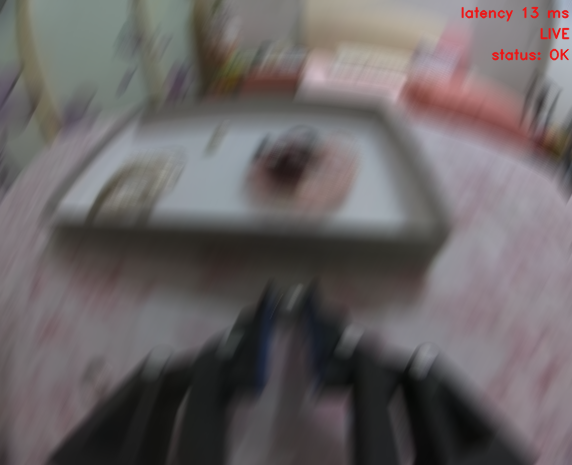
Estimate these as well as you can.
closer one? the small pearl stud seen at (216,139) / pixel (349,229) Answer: Going with pixel (349,229).
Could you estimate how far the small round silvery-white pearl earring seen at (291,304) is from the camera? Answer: The small round silvery-white pearl earring seen at (291,304) sits about 11.9 cm away.
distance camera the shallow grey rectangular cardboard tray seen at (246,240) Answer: The depth is 13.0 cm.
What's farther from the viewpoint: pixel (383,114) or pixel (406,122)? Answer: pixel (406,122)
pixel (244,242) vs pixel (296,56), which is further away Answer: The more distant is pixel (296,56).
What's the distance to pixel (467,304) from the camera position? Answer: Its depth is about 12.0 cm.
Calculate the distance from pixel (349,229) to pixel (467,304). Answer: Looks like 9.7 cm.
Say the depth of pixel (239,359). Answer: The depth is 7.2 cm.
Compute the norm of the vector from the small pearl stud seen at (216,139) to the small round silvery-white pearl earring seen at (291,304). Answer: That's roughly 19.6 cm.
